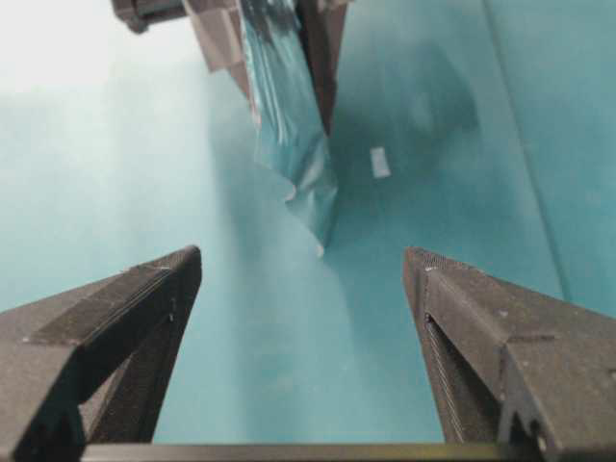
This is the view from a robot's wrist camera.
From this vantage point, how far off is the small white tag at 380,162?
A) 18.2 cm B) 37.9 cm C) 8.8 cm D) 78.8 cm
B) 37.9 cm
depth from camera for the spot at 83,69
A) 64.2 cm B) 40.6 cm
B) 40.6 cm
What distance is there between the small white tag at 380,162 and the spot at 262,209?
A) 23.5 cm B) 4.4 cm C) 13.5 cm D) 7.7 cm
D) 7.7 cm
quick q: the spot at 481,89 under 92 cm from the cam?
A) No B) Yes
B) Yes
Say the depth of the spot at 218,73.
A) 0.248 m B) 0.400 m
B) 0.400 m
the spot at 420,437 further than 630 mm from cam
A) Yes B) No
B) No
